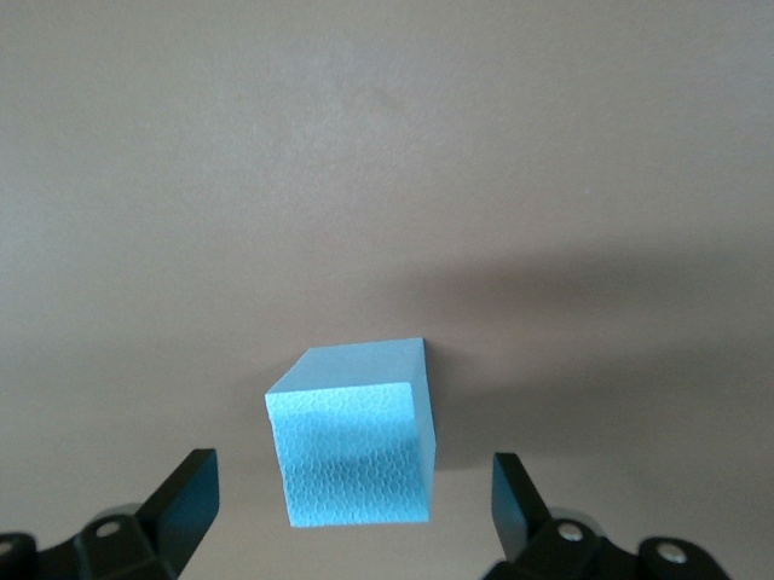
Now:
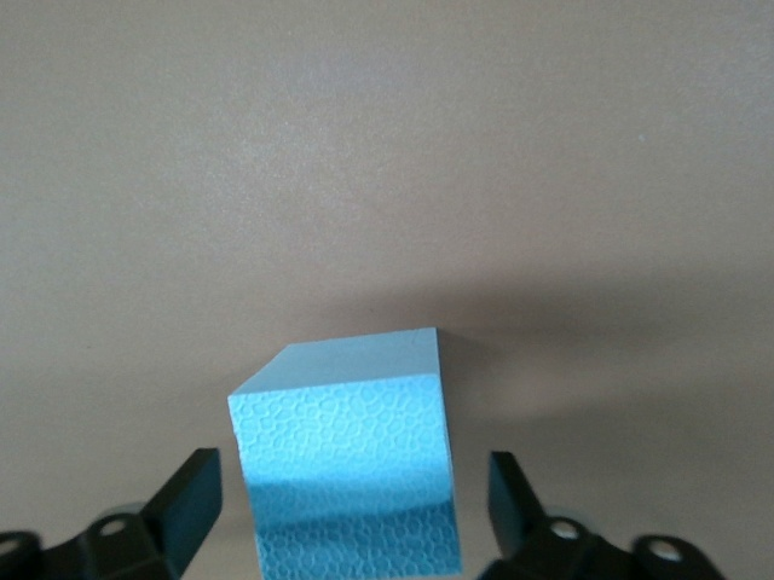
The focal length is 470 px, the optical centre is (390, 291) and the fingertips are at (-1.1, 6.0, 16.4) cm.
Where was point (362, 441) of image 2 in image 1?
[358, 428]
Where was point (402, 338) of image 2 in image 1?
[394, 347]
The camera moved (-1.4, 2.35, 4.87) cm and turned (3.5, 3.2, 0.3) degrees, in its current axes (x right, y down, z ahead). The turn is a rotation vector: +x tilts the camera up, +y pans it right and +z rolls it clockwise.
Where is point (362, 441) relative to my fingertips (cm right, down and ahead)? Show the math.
In image 1: (358, 428)
Lens distortion: small
Without the rotation = (358, 428) rotated by (-3.5, -3.2, -0.3) degrees = (331, 461)
Shift in x = 331 - 362 = -31 px
Pixels from centre = 331 - 390 = -59 px
Depth = (focal length × move right - pixels from centre × move ahead) / shift = (470 × (-1.4) - (-59) × 4.87) / (-31) = (-658 - (-287.33)) / (-31) = -370.67 / (-31) = 12.0 cm
Right of the camera = (x - centre x) × depth / focal length = (362 - 390) × 12.0 / 470 = -0.7 cm
Down from the camera = (y - centre y) × depth / focal length = (441 - 291) × 12.0 / 470 = 3.8 cm
From the fingertips = (right, down, depth) - fingertips = (-0.7, 3.8, 12.0) - (-1.1, 6.0, 16.4) = (0.4, -2.2, -4.4) cm
Between the fingers? no
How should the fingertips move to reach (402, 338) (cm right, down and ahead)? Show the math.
In image 1: (394, 347)
Lens distortion: small
Without the rotation = (394, 347) rotated by (-3.5, -3.2, -0.3) degrees = (368, 376)
Shift in y = 376 - 338 = 38 px
Pixels from centre = 376 - 291 = 85 px
Depth = (focal length × move down - pixels from centre × move ahead) / shift = (470 × 2.35 - 85 × 4.87) / 38 = (1104.5 - 413.95) / 38 = 690.55 / 38 = 18.2 cm
Right of the camera = (x - centre x) × depth / focal length = (402 - 390) × 18.2 / 470 = 0.5 cm
Down from the camera = (y - centre y) × depth / focal length = (338 - 291) × 18.2 / 470 = 1.8 cm
From the fingertips = (right, down, depth) - fingertips = (0.5, 1.8, 18.2) - (-1.1, 6.0, 16.4) = (1.6, -4.2, 1.8) cm
Between the fingers? no
